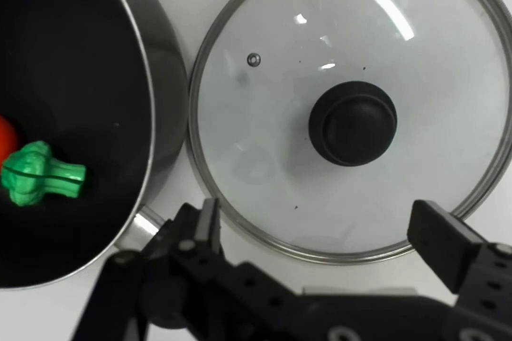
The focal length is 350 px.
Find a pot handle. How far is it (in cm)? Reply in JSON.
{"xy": [141, 231], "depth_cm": 21.3}
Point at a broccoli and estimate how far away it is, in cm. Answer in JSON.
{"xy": [35, 174], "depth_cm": 26.7}
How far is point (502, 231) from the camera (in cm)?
28.6
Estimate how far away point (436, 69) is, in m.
0.256
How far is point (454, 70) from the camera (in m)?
0.255
